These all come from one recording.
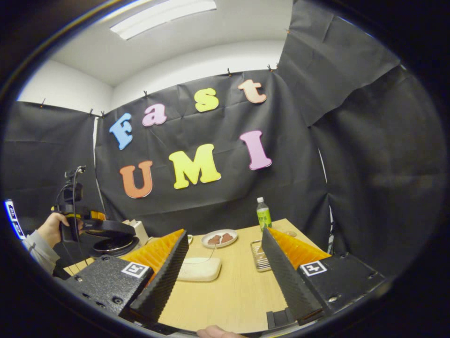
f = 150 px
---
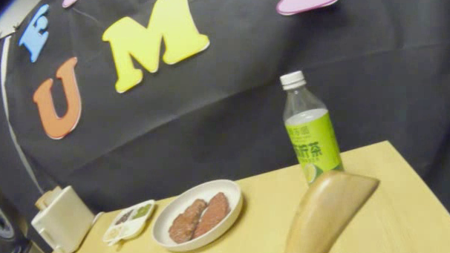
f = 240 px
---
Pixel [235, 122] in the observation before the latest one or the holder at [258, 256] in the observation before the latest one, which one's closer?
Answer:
The holder at [258, 256] in the observation before the latest one, I think.
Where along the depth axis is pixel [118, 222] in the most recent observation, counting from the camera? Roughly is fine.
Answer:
About 0.57m from the camera.
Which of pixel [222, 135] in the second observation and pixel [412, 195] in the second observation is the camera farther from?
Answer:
That would be pixel [222, 135] in the second observation.
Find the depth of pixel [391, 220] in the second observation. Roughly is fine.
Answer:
Close to 0.21m.
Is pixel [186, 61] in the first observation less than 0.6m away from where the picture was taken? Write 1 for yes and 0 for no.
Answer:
0
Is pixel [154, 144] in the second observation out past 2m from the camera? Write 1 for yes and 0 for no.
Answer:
0
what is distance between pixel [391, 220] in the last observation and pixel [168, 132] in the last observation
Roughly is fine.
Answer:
Looks like 0.64m.
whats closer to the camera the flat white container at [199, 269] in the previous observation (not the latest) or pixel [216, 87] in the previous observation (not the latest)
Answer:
Should be the flat white container at [199, 269] in the previous observation (not the latest).
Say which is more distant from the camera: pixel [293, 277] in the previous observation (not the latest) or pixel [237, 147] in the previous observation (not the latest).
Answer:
My answer is pixel [237, 147] in the previous observation (not the latest).
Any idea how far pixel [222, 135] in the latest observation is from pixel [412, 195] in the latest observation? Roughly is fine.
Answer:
Close to 0.52m.
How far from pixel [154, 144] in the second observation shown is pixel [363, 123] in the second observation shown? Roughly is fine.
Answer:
Close to 0.62m.
